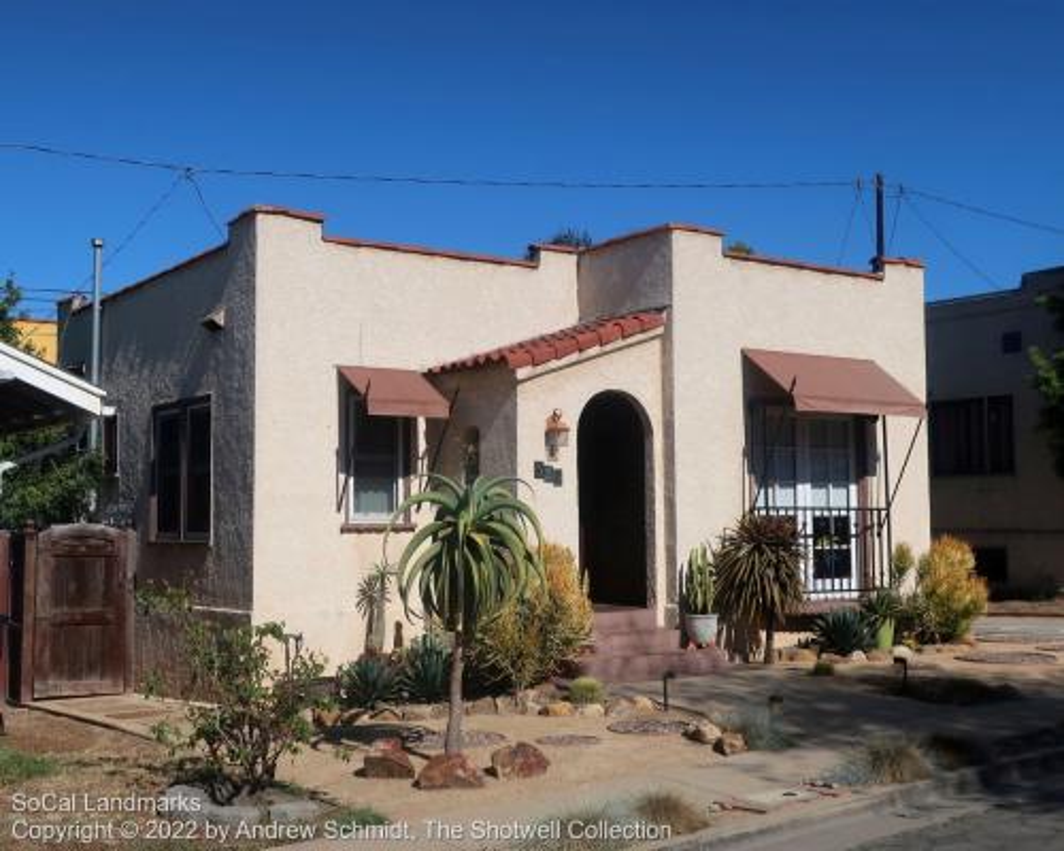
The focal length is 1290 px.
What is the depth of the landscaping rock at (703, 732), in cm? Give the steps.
Edges: (684, 732), (722, 732)
Actual span ~ 29.8 cm
Span in the image = 722 - 684 = 38 px
Depth = focal length * actual span / span in the image = 1290 * 29.8 / 38 = 1011.6 cm
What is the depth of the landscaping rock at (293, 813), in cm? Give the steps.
Edges: (268, 815), (320, 809)
Actual span ~ 30.8 cm
Span in the image = sqrt((320 - 268)**2 + (815 - 809)**2) = 52 px
Depth = focal length * actual span / span in the image = 1290 * 30.8 / 52 = 764.1 cm
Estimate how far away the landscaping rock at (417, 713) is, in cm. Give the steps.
Edges: (401, 712), (433, 712)
Actual span ~ 27.2 cm
Span in the image = 433 - 401 = 32 px
Depth = focal length * actual span / span in the image = 1290 * 27.2 / 32 = 1096.5 cm
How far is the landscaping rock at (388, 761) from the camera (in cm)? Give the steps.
Edges: (360, 769), (415, 769)
Actual span ~ 37.7 cm
Span in the image = 415 - 360 = 55 px
Depth = focal length * actual span / span in the image = 1290 * 37.7 / 55 = 884.2 cm
